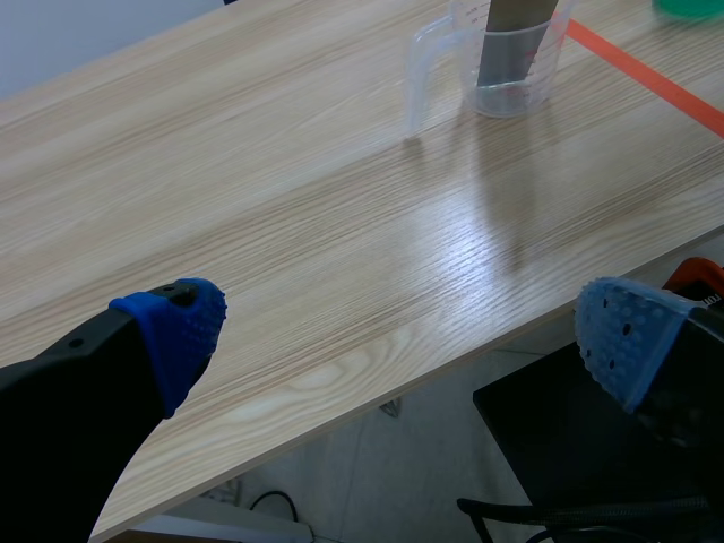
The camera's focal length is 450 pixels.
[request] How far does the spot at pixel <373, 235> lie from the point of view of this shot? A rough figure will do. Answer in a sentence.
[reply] The spot at pixel <373, 235> appears at a camera distance of 34 centimetres.
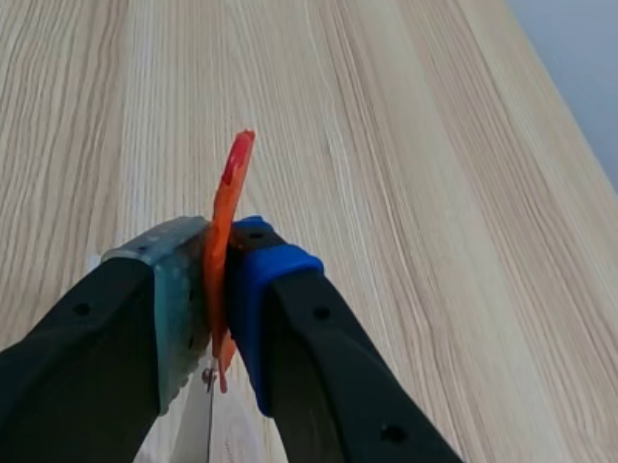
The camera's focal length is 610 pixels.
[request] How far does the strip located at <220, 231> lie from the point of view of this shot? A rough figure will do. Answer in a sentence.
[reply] The strip located at <220, 231> appears at a camera distance of 12 centimetres.
